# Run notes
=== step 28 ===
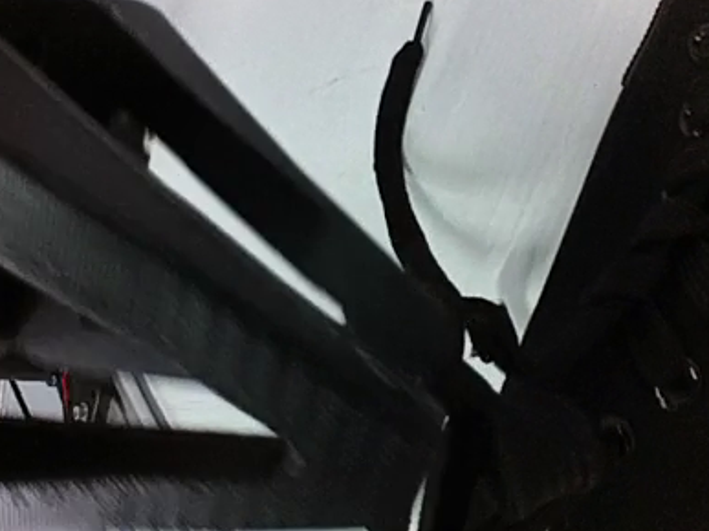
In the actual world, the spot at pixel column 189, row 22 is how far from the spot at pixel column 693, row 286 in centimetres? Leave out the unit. 39.0
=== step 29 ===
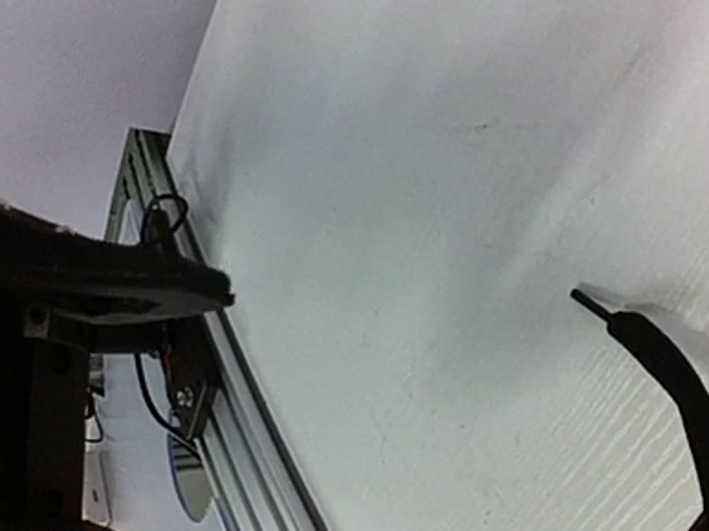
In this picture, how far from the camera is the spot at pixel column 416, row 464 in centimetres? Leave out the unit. 25.5
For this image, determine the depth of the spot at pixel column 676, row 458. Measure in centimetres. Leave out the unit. 15.8
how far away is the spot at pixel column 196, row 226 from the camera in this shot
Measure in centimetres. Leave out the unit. 48.4
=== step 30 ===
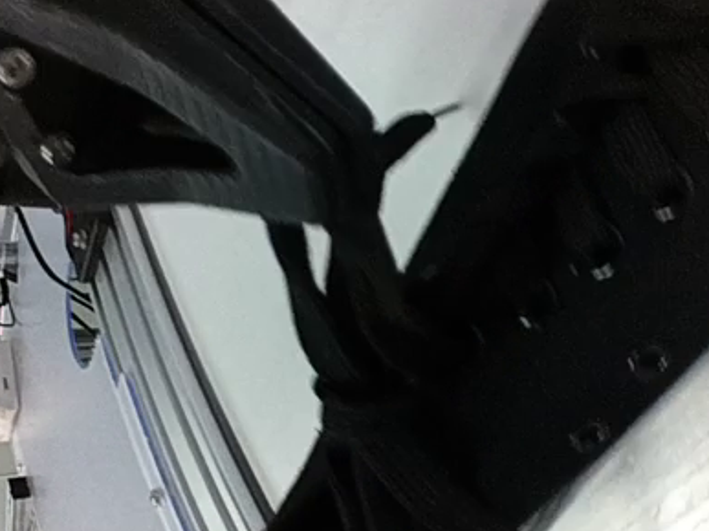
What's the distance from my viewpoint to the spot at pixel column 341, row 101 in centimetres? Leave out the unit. 8.0
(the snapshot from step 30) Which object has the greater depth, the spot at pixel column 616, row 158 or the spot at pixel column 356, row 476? spot at pixel column 356, row 476
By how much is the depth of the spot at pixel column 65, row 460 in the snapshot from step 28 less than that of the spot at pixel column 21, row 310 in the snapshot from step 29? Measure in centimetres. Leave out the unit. 8.1
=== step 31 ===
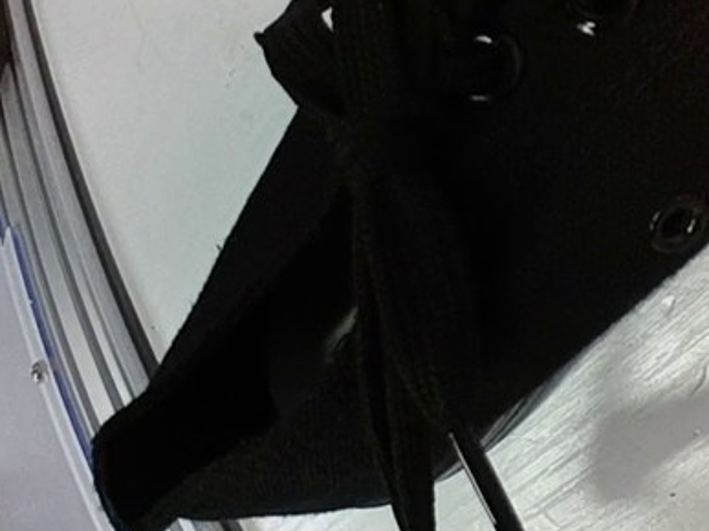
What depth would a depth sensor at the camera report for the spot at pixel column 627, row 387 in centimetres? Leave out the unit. 11.3
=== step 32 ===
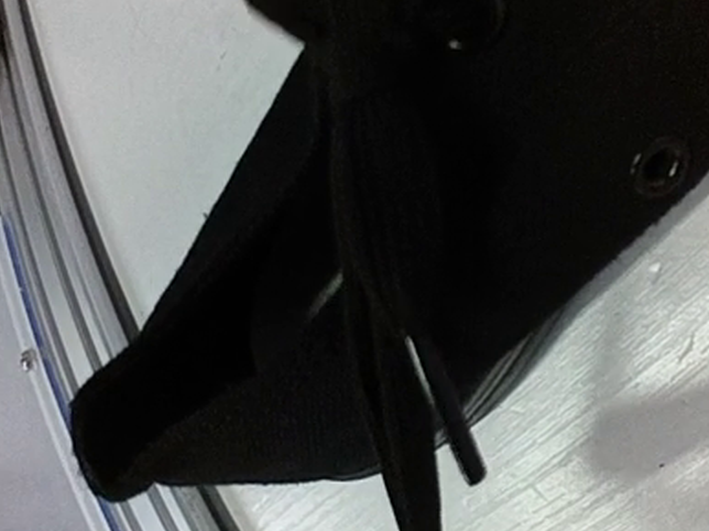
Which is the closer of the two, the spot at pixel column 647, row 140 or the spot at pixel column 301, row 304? spot at pixel column 647, row 140
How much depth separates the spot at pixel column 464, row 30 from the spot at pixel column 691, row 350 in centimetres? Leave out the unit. 3.4
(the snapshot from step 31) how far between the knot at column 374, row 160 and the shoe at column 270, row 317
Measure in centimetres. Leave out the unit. 3.9
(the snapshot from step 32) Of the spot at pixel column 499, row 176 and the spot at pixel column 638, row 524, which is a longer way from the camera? spot at pixel column 638, row 524
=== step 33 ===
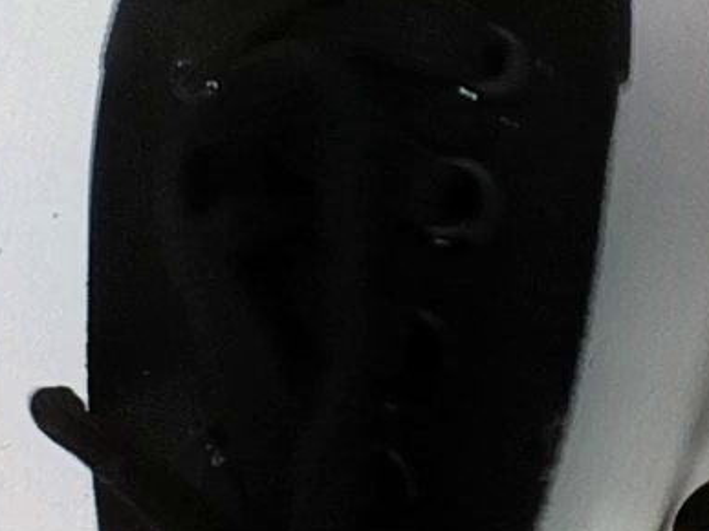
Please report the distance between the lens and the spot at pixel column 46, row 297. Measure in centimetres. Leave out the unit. 14.0
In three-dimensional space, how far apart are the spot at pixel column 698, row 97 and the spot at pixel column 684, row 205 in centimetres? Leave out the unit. 2.1
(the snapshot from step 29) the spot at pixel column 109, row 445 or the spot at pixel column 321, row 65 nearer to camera spot at pixel column 321, row 65
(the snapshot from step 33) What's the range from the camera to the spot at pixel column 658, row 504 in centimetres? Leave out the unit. 10.8
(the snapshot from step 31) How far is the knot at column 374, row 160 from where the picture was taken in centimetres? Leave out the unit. 7.1
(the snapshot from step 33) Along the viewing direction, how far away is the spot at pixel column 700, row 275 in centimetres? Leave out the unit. 10.3
